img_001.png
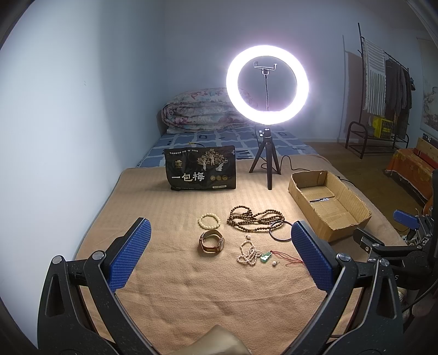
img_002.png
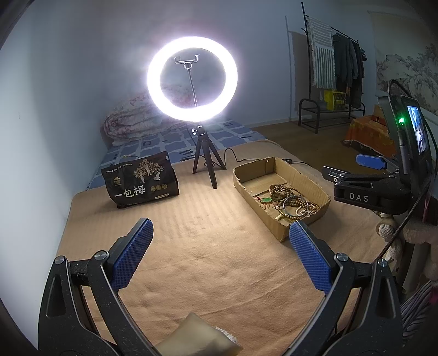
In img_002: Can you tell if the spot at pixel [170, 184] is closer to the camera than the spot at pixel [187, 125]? Yes.
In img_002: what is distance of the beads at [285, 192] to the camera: About 0.447 m.
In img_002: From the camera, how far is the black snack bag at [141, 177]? About 0.483 m.
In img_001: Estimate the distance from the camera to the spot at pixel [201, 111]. About 1.210 m.
